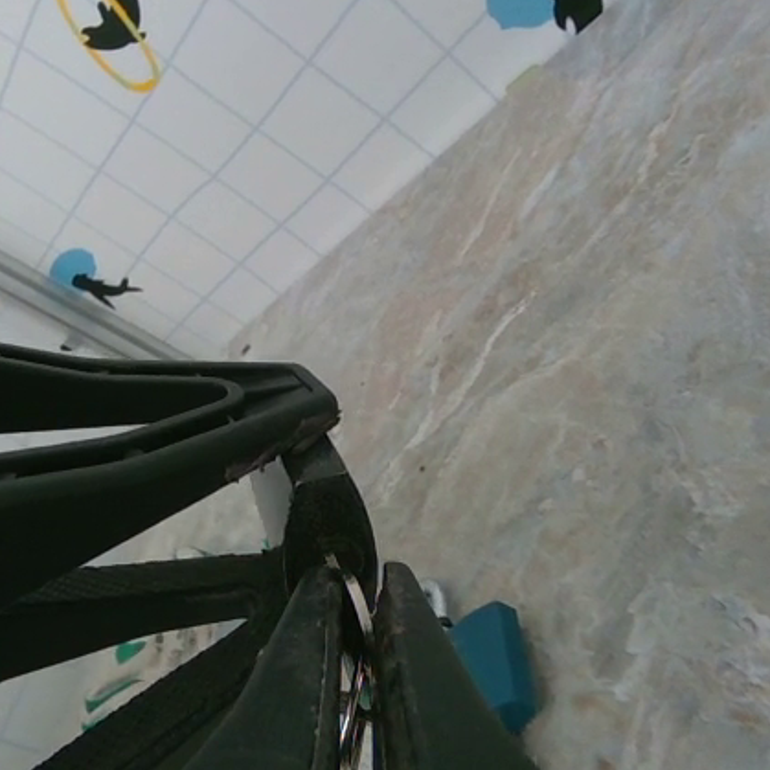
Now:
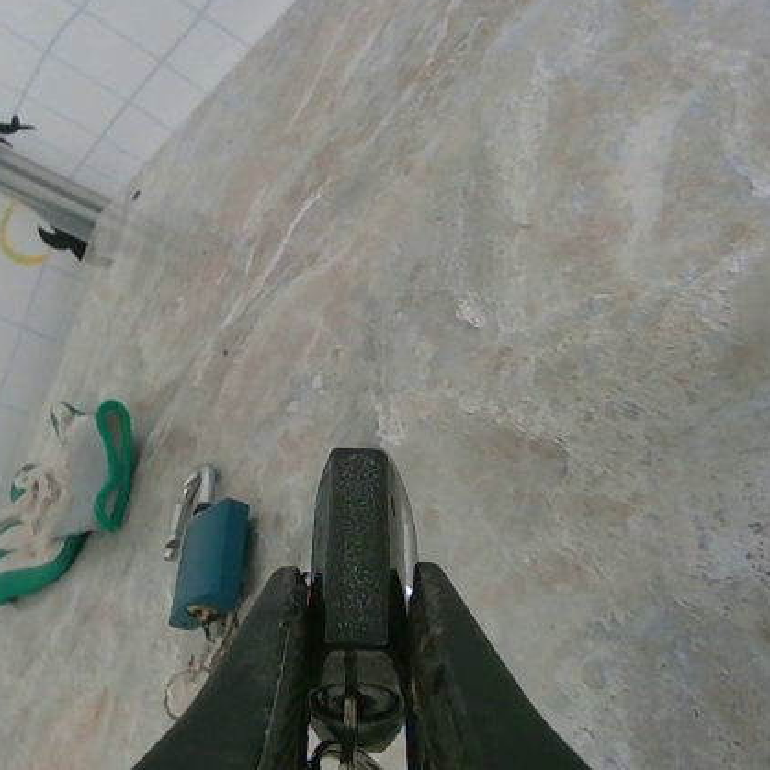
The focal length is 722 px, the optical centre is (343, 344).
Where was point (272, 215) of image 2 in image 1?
[458, 336]
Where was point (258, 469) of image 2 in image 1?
[510, 575]
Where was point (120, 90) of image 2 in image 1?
[234, 253]
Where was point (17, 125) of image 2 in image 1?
[125, 287]
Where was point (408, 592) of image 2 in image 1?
on the gripper
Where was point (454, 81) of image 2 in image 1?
[686, 187]
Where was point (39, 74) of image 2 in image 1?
[159, 238]
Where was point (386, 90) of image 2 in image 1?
[590, 210]
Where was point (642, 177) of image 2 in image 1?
out of view
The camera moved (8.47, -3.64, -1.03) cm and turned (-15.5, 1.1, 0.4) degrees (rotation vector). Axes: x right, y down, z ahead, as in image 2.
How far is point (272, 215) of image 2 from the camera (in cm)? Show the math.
In image 1: (458, 336)
Lens distortion: small
With the camera's turn undone = (458, 336) rotated by (15.5, -1.1, -0.4) degrees = (447, 135)
Parallax in x = 447 - 272 = 175 px
Pixels from centre = 447 - 343 = 104 px
Depth = (focal length × move right - pixels from centre × move ahead) / parallax = (722 × 8.47 - 104 × (-1.03)) / 175 = (6115.34 - (-107.12)) / 175 = 6222.46 / 175 = 35.6 cm
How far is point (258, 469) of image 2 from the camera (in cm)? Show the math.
In image 1: (510, 575)
Lens distortion: small
With the camera's turn undone = (510, 575) rotated by (15.5, -1.1, -0.4) degrees = (489, 371)
Parallax in x = 489 - 258 = 231 px
Pixels from centre = 489 - 343 = 146 px
Depth = (focal length × move right - pixels from centre × move ahead) / parallax = (722 × 8.47 - 146 × (-1.03)) / 231 = (6115.34 - (-150.38)) / 231 = 6265.72 / 231 = 27.1 cm
